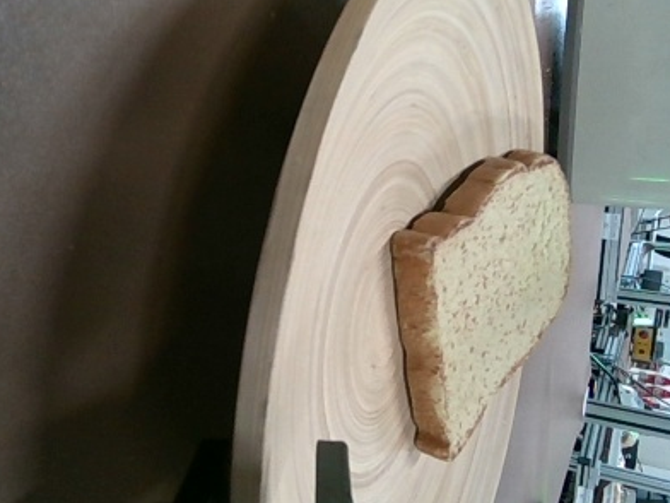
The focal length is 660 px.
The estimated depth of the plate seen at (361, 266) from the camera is 9.5in.
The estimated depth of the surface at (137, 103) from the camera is 6.0in.
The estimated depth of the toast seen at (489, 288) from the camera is 12.3in.
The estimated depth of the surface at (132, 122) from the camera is 6.0in.
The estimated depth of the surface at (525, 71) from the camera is 12.7in.
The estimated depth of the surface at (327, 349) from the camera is 8.8in.
